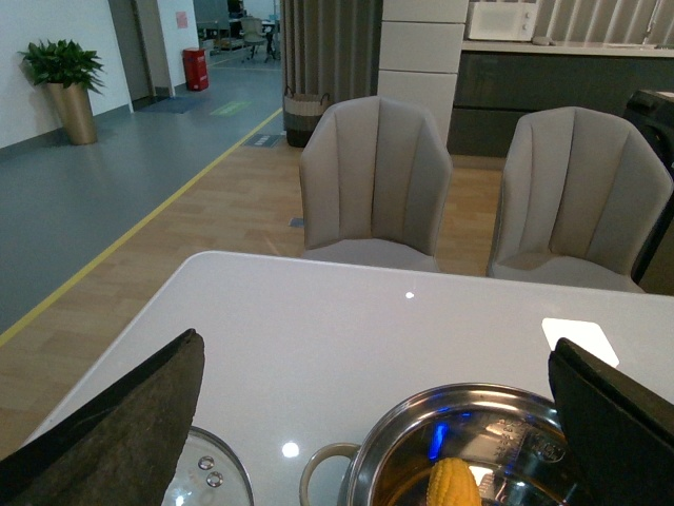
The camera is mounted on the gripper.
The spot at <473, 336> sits 0.65 m from the camera.
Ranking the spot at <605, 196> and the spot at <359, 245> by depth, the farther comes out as the spot at <359, 245>.
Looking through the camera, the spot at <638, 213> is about 1.18 m away.
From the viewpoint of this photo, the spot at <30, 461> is 0.06 m away.
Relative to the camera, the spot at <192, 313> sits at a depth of 0.69 m.
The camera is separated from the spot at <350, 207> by 1.41 m.
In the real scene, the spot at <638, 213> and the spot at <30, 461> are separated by 1.45 m, point to point.
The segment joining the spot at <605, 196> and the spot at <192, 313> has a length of 1.20 m.
